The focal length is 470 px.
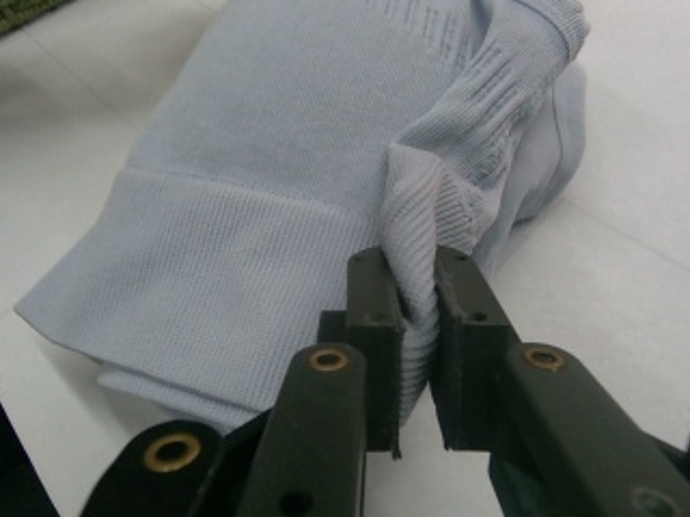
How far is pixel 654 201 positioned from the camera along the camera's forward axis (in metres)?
0.178

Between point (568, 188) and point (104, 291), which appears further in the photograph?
point (568, 188)

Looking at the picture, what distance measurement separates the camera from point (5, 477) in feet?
0.804

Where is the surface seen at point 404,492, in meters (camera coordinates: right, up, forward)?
(0.018, -0.070, 0.139)

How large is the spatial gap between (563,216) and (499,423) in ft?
0.427

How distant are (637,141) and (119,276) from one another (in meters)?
0.205

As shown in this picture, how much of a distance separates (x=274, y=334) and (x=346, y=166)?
48 mm

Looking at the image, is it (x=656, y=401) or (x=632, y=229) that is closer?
(x=656, y=401)

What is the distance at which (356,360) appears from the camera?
0.070 meters

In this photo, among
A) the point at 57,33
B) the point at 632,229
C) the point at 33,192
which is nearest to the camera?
the point at 632,229

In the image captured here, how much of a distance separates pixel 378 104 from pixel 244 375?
0.081m

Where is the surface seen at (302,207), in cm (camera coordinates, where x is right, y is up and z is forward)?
(-1.1, 1.3, 12.1)

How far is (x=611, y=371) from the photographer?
0.147 meters

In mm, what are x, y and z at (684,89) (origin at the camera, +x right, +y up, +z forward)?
(156, 78, 206)

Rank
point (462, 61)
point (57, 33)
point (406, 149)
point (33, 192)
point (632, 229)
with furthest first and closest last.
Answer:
point (57, 33) > point (33, 192) > point (632, 229) > point (462, 61) > point (406, 149)

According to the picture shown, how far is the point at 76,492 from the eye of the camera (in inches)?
6.09

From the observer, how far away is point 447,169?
124 mm

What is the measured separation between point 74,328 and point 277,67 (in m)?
0.093

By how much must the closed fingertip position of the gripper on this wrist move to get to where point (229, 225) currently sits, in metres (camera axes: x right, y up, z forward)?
(-0.043, 0.015, 0.011)

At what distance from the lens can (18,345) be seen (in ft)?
0.618

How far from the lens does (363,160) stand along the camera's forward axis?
12.5 cm

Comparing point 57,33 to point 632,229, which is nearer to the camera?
point 632,229

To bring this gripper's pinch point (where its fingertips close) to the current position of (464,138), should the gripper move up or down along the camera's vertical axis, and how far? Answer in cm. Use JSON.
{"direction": "up", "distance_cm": 3.9}

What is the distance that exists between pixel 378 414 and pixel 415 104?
3.57 inches

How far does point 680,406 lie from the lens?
0.452 feet

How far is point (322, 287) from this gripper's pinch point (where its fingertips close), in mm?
19

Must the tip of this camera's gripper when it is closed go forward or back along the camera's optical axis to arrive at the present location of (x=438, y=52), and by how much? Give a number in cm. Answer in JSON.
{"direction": "forward", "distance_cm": 3.1}
